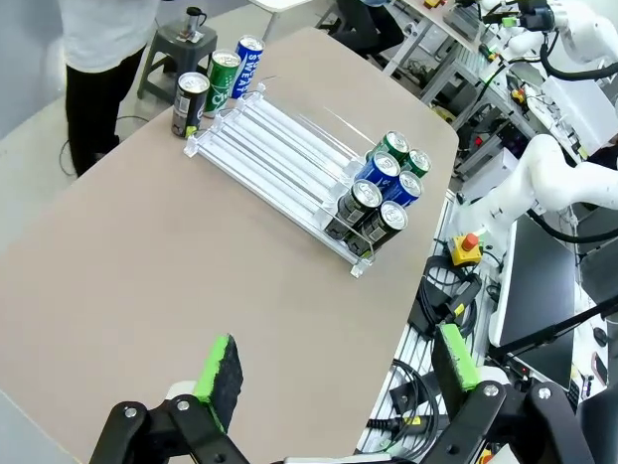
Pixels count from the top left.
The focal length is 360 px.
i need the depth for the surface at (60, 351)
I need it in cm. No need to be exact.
37
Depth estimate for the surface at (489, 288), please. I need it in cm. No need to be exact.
97
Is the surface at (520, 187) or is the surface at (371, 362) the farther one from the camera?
surface at (520, 187)
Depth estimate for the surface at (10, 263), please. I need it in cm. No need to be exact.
38
